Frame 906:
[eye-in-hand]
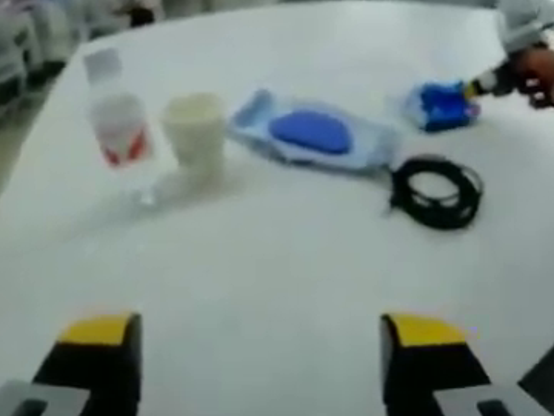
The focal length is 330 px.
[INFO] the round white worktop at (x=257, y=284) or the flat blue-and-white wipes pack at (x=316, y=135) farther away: the flat blue-and-white wipes pack
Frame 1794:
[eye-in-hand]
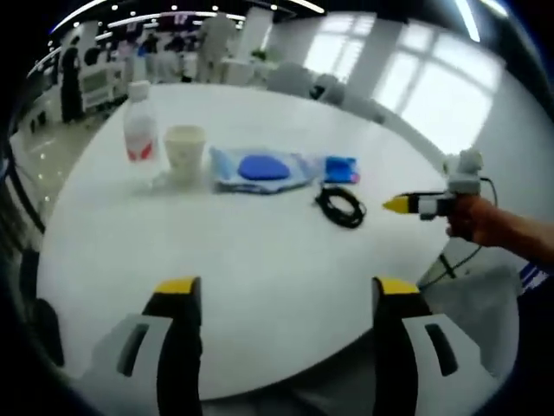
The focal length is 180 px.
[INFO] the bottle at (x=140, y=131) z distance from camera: 178 mm
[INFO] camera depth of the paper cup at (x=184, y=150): 243 mm
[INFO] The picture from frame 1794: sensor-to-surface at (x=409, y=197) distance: 254 mm
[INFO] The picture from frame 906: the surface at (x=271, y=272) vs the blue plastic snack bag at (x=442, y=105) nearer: the surface at (x=271, y=272)
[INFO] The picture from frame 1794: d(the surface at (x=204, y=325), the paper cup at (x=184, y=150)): 240 mm
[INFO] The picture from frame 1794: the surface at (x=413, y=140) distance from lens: 1953 mm
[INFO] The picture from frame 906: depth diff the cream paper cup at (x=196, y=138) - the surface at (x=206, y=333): 72 mm
